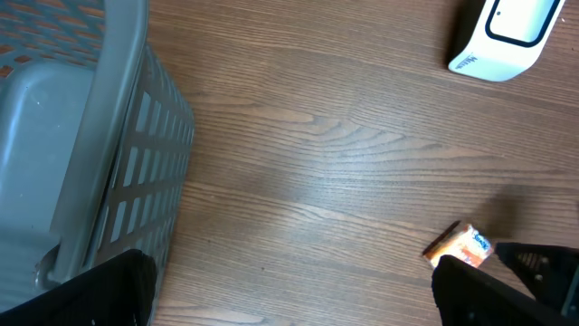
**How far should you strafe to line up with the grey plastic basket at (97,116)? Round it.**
Left: 8 cm.

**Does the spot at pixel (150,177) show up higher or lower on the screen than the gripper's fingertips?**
Higher.

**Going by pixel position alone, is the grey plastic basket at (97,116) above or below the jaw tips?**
Above.

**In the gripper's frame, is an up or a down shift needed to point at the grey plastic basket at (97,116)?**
Up.

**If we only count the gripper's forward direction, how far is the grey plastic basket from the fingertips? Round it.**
About 4 cm.

